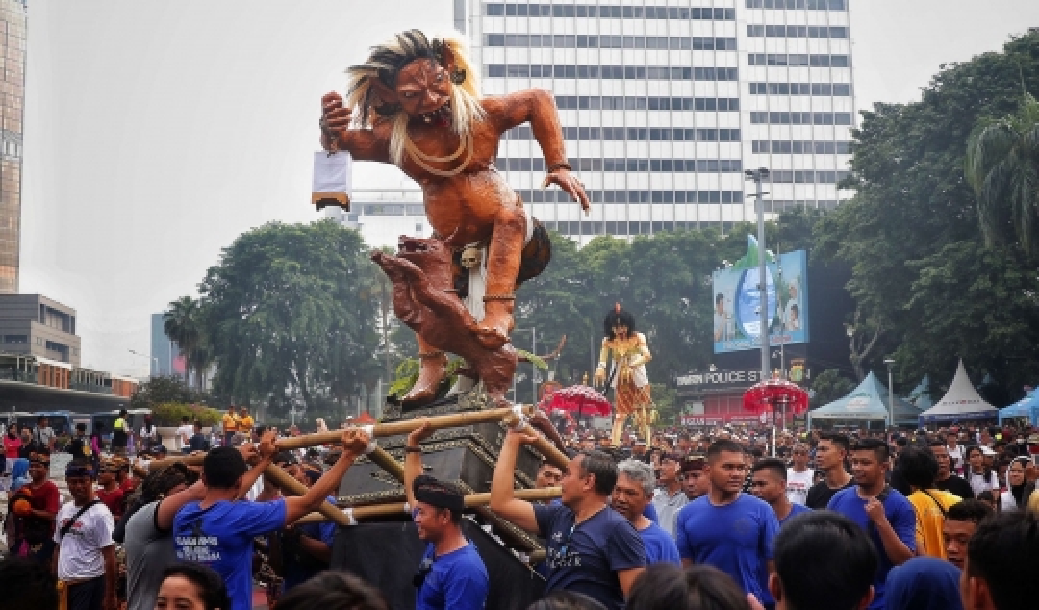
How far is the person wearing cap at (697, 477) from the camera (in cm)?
850.0
